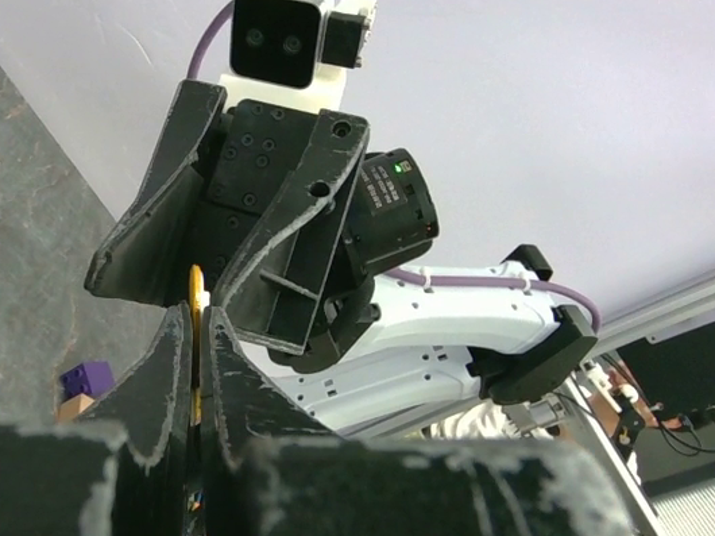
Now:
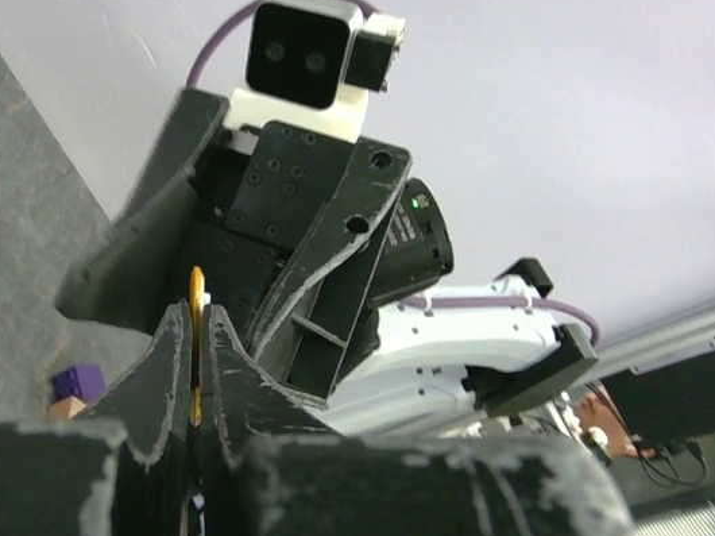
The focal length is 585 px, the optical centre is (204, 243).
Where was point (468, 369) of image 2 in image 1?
[472, 351]
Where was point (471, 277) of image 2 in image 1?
[471, 261]
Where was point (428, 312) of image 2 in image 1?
[427, 289]
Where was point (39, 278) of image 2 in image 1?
[45, 280]
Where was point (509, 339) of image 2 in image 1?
[509, 318]
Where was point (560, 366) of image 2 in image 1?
[560, 346]
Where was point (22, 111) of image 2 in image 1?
[21, 116]
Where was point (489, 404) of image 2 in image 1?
[494, 390]
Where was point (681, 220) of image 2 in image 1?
[689, 186]
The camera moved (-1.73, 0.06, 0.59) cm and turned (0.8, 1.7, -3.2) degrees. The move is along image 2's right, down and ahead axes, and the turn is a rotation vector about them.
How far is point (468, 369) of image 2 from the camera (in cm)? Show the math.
In image 1: (472, 351)
Lens distortion: small
Corrected for the turn = (472, 351) rotated by (-0.8, -1.7, 3.2) degrees = (445, 372)
Parallax in x = 445 - 468 = -23 px
Pixels from centre = 445 - 204 = 241 px
Depth = (focal length · move right - pixels from centre · move ahead) / parallax = (585 · (-1.73) - 241 · 0.59) / (-23) = (-1012.05 - 142.19) / (-23) = -1154.24 / (-23) = 50.2 cm
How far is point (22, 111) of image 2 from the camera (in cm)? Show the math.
In image 1: (21, 116)
Lens distortion: small
Corrected for the turn = (21, 116) rotated by (-0.8, -1.7, 3.2) degrees = (10, 113)
Parallax in x = 10 - 22 = -12 px
Pixels from centre = 10 - 204 = -194 px
Depth = (focal length · move right - pixels from centre · move ahead) / parallax = (585 · (-1.73) - (-194) · 0.59) / (-12) = (-1012.05 - (-114.46)) / (-12) = -897.59 / (-12) = 74.8 cm
